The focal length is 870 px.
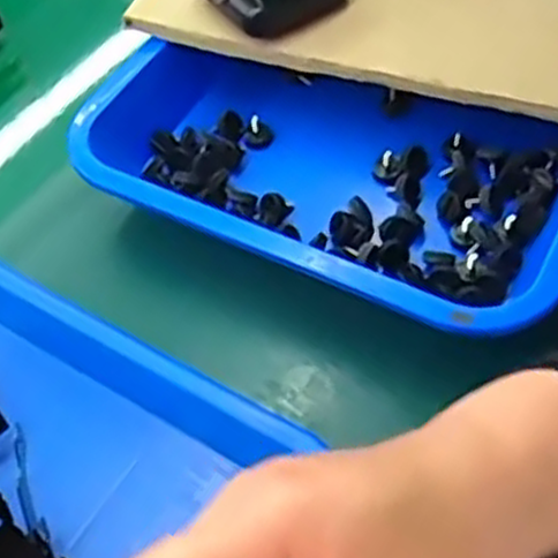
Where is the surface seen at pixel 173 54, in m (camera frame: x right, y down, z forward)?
(-0.062, -0.131, 0.499)

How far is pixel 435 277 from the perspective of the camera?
1.395 ft

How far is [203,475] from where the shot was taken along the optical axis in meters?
0.388

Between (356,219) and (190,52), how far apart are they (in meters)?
0.143

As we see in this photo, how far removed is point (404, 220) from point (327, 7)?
134 mm

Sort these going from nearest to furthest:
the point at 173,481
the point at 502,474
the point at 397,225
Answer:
the point at 502,474 → the point at 173,481 → the point at 397,225

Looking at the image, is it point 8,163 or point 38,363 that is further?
point 8,163

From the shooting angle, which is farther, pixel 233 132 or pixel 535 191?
pixel 233 132

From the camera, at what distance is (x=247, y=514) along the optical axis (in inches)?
8.33

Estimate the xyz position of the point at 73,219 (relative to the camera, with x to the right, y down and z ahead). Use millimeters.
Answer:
(-124, -36, 524)

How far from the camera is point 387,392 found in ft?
1.443

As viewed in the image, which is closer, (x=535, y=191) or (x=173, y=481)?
(x=173, y=481)

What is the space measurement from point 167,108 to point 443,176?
16.4cm

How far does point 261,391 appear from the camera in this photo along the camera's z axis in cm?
41.2

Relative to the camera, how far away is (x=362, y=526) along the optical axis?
0.214m

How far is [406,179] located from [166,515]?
0.209 meters

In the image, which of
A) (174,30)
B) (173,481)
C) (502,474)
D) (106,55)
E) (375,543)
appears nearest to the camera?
(375,543)

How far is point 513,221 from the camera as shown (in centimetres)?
44.1

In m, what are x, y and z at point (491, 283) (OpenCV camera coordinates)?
(0.102, 0.001, 0.421)

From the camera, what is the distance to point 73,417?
1.350ft

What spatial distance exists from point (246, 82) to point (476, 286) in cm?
18.8

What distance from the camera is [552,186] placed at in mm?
460

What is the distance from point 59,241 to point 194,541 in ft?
1.122
